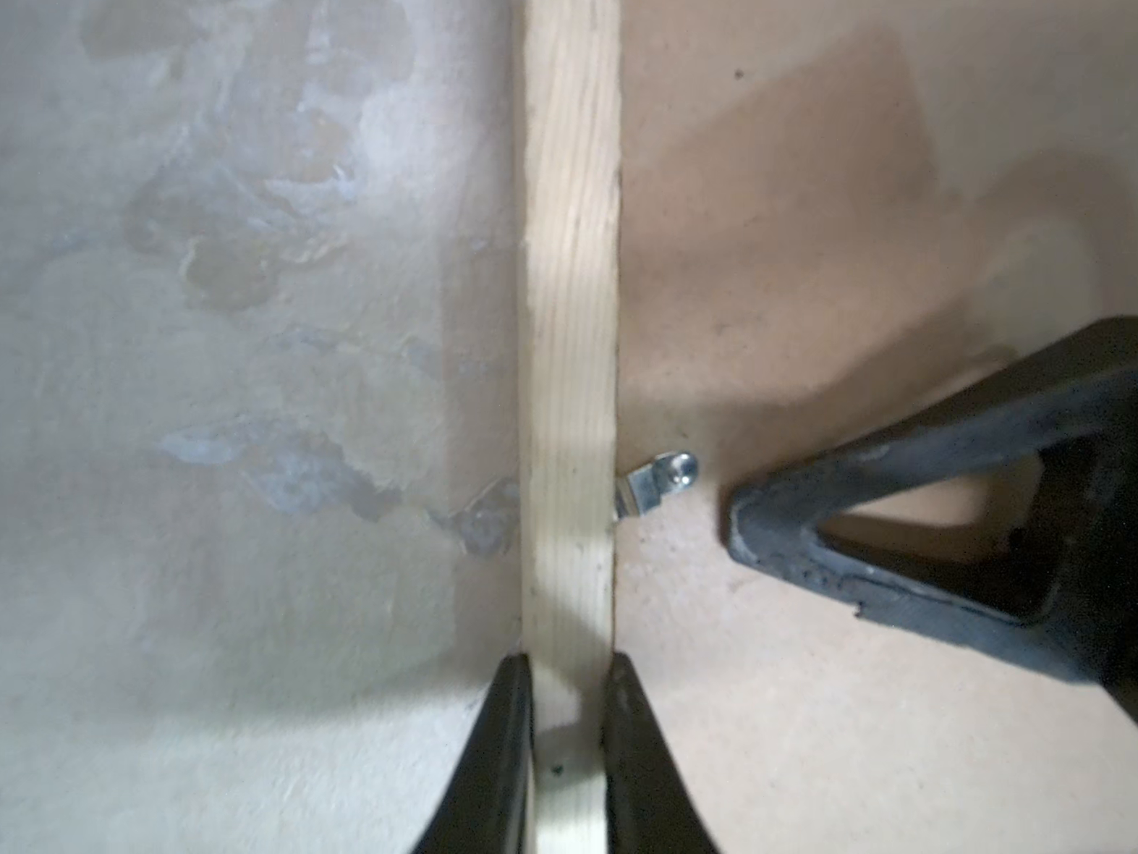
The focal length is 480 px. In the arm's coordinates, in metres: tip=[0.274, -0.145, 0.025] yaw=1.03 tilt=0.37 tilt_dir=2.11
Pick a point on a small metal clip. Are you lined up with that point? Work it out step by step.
Small metal clip: pixel (657, 485)
Spot straight below the gripper: (561, 686)
Error right in the image ≈ 0.021 m
Error up in the image ≈ 0.035 m
Image right, in the arm's axes = (cos(yaw), sin(yaw)) = (cos(1.03), sin(1.03)) = (0.515, 0.857)
Image up, in the arm's axes = (-sin(yaw), cos(yaw)) = (-0.857, 0.515)
Move = error right · image right + error up · image up = 0.021 · (0.515, 0.857) + 0.035 · (-0.857, 0.515) = (-0.019, 0.036) m
Target = tip + move = (0.274, -0.145) + (-0.019, 0.036) = (0.255, -0.109) m
Distance to move = √((-0.019)² + 0.036²) = 0.041 m
Lined up (within 0.02 m)? 0.041 ≥ 0.02, so no
